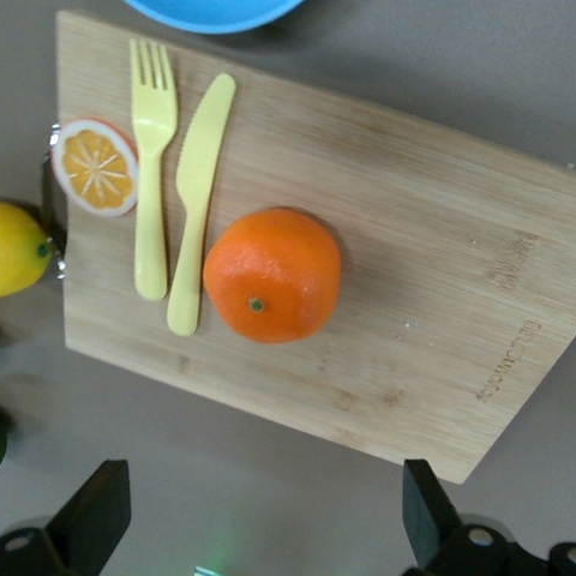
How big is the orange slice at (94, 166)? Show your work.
Actual size ≈ 5.8 cm
Endpoints: (94, 119), (94, 213)
Size in the image = 213 − 119 = 94 px
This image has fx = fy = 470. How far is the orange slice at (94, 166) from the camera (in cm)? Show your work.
Distance = focal length × actual size ÷ size in the image = 470 × 5.8 ÷ 94 = 29.0 cm
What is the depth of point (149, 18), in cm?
24.1
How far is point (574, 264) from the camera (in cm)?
25.6
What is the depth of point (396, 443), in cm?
35.2
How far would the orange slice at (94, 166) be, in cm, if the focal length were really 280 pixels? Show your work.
Distance = focal length × actual size ÷ size in the image = 280 × 5.8 ÷ 94 = 17.3 cm
